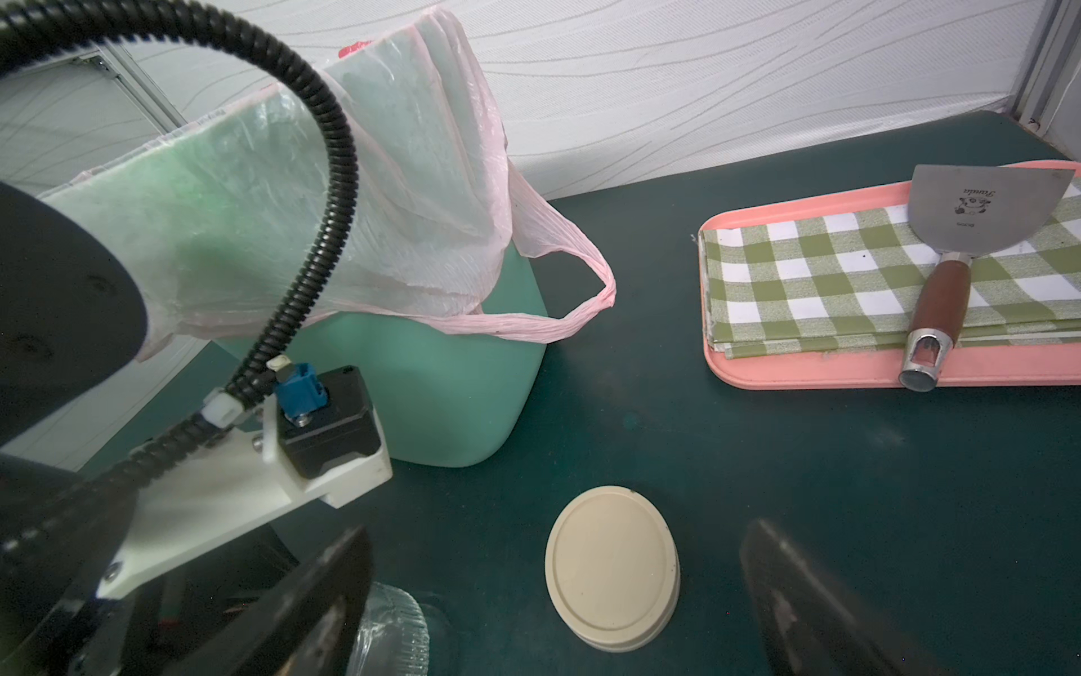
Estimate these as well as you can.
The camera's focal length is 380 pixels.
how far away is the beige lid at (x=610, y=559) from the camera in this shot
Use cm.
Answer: The camera is 22.7 cm from the beige lid at (x=610, y=559).
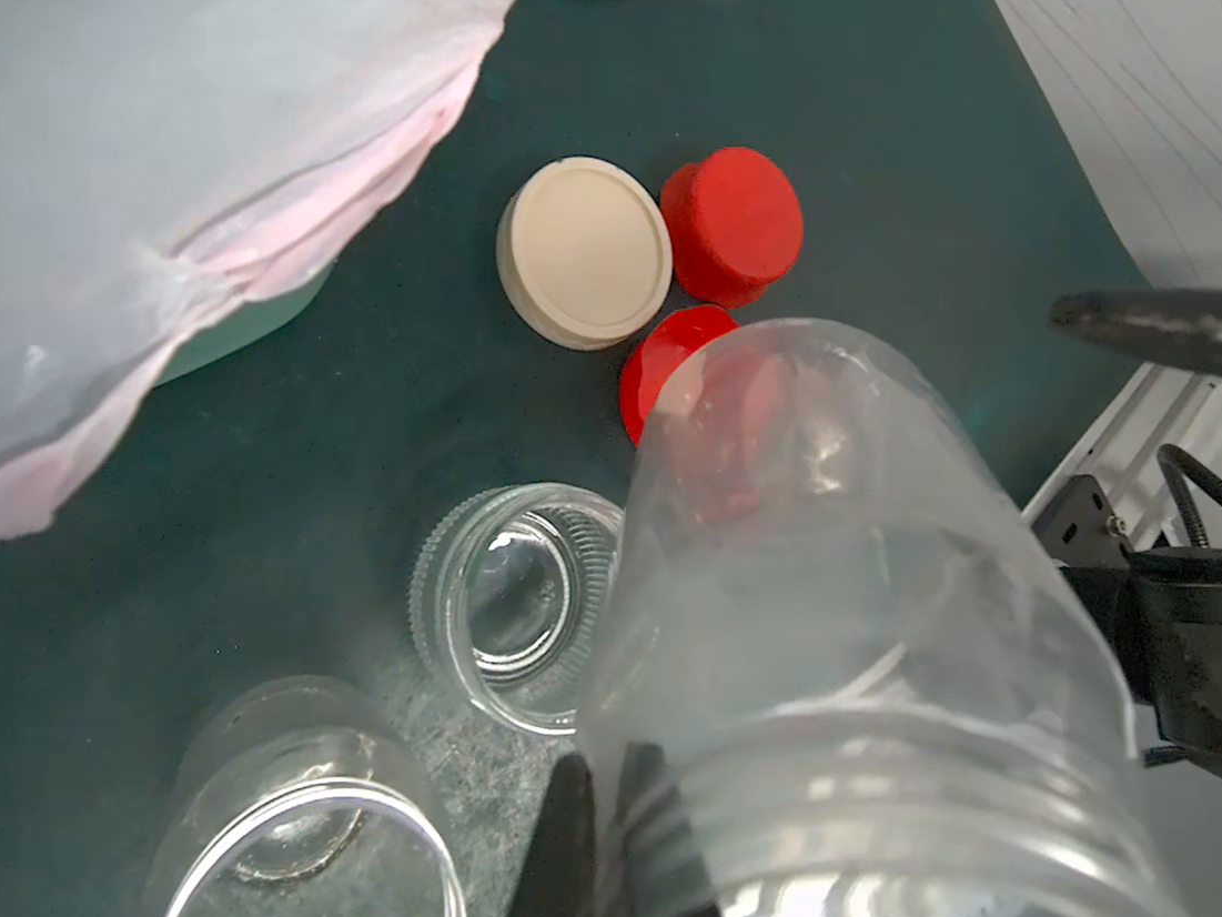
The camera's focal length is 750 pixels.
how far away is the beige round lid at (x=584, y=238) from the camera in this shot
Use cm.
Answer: The camera is 32.8 cm from the beige round lid at (x=584, y=238).
